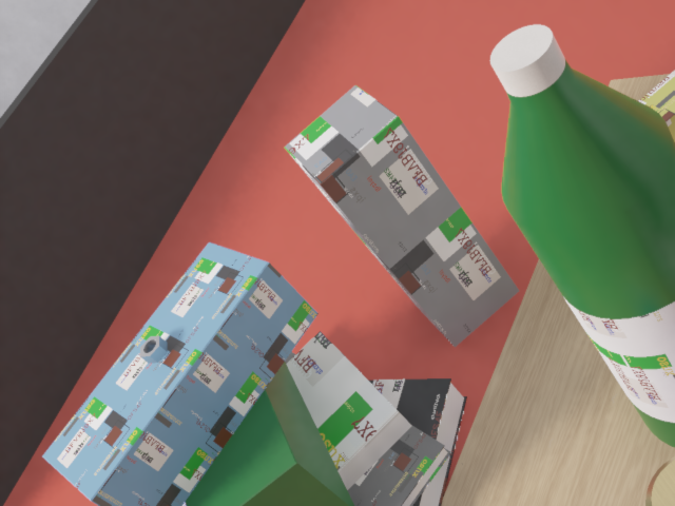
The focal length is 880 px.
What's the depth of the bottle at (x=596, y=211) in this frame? About 41.4cm
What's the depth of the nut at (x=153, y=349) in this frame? About 58.5cm
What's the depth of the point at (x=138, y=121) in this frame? About 107.1cm
